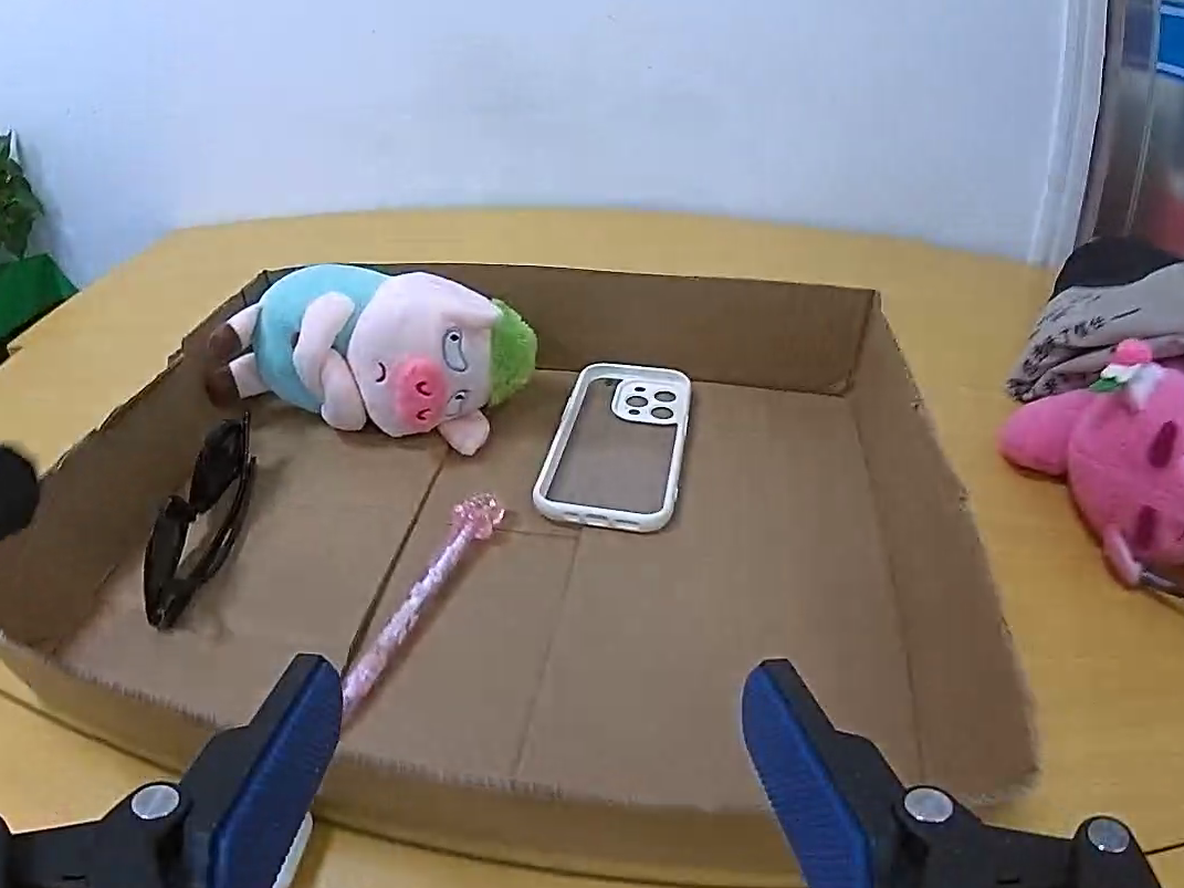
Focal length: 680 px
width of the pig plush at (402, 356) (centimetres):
10
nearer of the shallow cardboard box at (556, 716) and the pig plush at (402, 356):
shallow cardboard box
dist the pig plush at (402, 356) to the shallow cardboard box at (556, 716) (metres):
0.22
